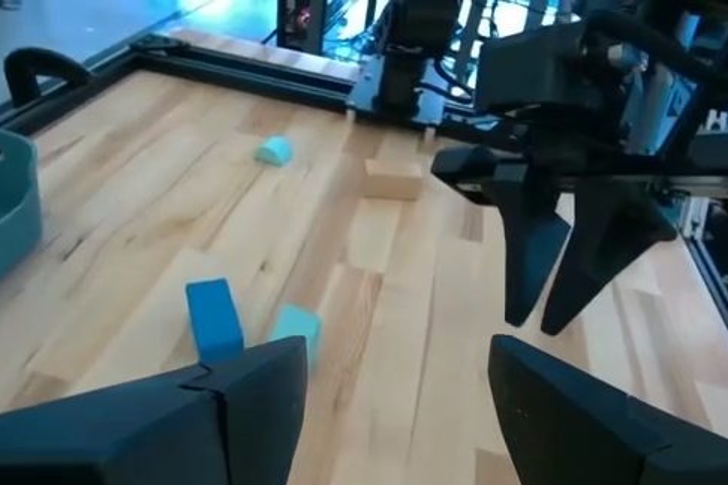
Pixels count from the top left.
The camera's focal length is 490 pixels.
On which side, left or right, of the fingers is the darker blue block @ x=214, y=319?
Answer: Left
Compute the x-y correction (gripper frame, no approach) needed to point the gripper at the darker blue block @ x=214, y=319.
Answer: 11 cm left, then 9 cm down
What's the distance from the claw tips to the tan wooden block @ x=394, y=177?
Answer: 42 cm
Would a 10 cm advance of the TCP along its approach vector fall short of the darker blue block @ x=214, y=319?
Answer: Yep
